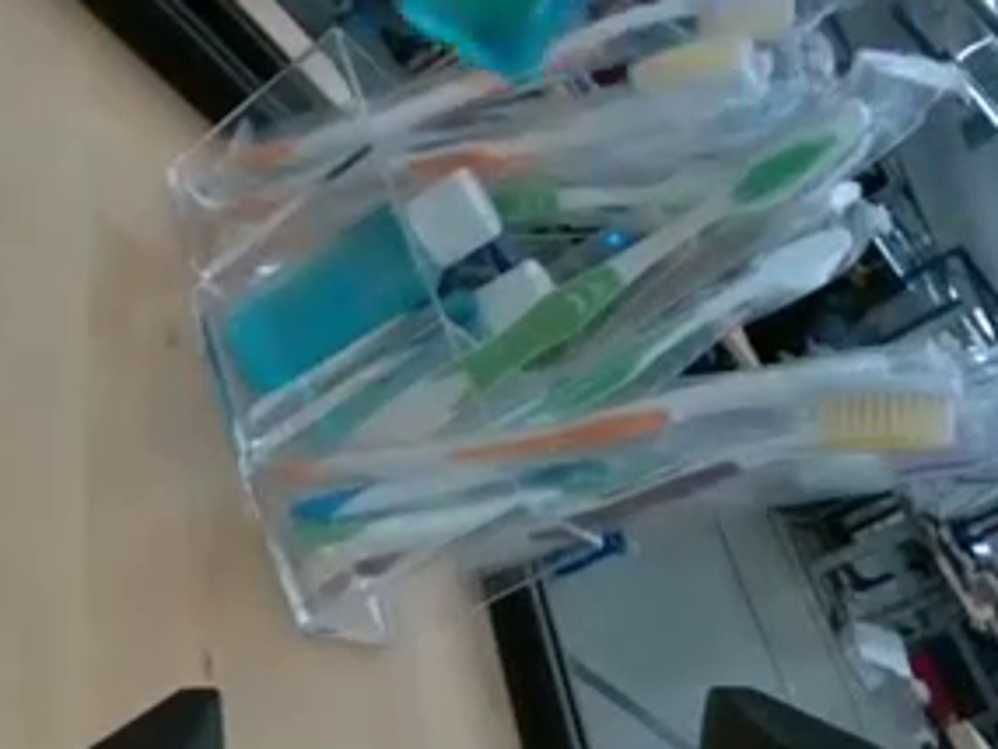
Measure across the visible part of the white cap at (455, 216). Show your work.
Actual size ≈ 2.4 cm
Opposite edges: (415, 241), (487, 197)
Size in pixels = √((487 - 415)² + (241 - 197)²) = 84 px
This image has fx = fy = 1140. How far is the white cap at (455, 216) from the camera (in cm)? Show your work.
Depth = focal length · actual size / size in pixels = 1140 · 2.4 / 84 = 32.6 cm
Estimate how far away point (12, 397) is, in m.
0.273
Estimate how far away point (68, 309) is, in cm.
30.9
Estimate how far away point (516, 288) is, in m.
0.327
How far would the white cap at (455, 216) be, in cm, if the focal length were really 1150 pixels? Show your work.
Depth = focal length · actual size / size in pixels = 1150 · 2.4 / 84 = 32.9 cm
